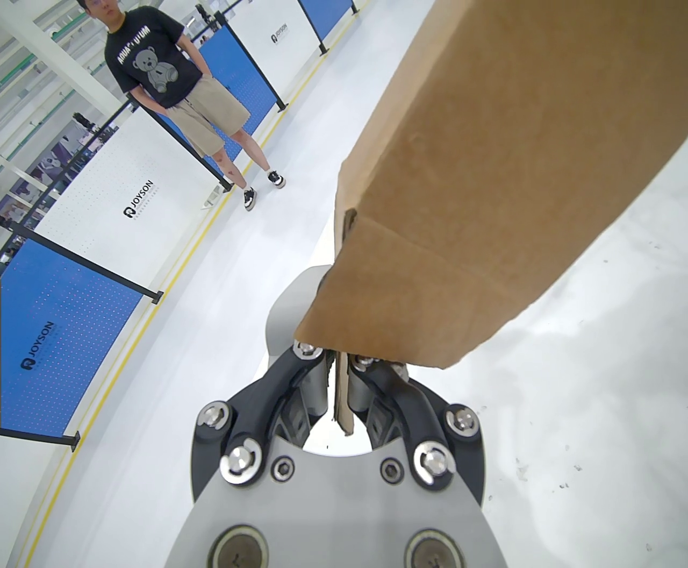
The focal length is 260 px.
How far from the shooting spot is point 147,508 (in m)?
1.316

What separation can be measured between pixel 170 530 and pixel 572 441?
176.7 cm

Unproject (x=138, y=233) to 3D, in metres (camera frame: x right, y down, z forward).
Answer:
(-1.758, -0.504, 2.239)

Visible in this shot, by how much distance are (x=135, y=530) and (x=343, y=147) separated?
286.6cm

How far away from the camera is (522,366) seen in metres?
0.274

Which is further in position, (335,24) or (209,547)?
(335,24)

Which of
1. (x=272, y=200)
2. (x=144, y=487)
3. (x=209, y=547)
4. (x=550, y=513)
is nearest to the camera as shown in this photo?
(x=209, y=547)

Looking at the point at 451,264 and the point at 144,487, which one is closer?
the point at 451,264

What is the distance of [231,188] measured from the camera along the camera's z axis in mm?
2817

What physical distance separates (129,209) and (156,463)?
79.08 inches

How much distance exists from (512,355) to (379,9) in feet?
17.418

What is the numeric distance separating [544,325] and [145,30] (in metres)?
2.354

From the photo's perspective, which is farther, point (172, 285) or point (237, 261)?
point (172, 285)

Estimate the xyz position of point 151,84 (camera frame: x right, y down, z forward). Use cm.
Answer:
(-118.8, -133.4, 155.4)

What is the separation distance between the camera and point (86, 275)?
6.488ft

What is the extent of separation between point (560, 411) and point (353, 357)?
0.281m

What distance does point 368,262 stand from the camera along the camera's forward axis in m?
0.065

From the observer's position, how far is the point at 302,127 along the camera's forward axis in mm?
2688

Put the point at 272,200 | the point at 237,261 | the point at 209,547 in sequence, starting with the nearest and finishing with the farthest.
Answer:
1. the point at 209,547
2. the point at 237,261
3. the point at 272,200

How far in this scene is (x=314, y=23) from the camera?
3411 mm

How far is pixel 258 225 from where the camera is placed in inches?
84.12

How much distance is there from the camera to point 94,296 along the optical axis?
203.6cm

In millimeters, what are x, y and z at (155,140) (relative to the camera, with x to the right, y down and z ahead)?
(-1622, -1350, 2227)
